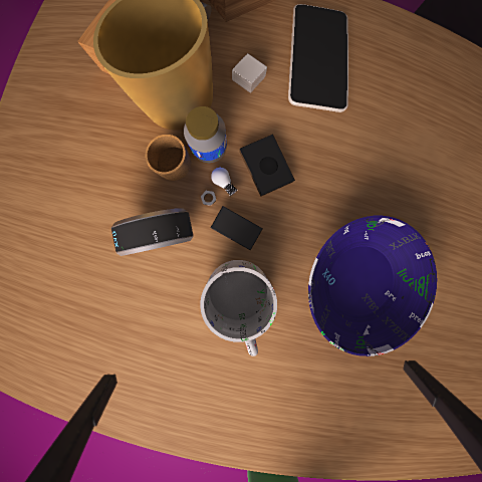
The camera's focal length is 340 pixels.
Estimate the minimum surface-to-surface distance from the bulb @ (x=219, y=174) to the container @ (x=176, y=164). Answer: approx. 1 inch
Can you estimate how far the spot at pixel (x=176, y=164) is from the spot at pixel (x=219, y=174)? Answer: approx. 2 inches
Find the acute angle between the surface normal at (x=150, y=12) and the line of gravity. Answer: approx. 89°
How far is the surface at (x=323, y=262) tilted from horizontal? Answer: approx. 54°
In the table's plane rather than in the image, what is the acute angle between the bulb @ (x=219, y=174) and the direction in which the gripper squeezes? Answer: approx. 52°
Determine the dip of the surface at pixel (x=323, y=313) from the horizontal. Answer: approx. 54°
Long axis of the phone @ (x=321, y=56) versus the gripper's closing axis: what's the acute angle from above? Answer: approx. 84°
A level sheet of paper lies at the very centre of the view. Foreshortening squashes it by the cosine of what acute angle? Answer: approx. 2°
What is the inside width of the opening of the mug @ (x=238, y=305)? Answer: approx. 3 inches
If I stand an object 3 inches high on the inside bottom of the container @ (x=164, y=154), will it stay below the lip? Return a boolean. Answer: false
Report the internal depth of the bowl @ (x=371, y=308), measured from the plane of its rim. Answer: approx. 2 inches
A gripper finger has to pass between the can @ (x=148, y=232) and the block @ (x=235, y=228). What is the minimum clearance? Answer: approx. 1 inch
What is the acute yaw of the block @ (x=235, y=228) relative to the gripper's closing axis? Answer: approx. 31°
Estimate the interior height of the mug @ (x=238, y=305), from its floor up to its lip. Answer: approx. 3 inches
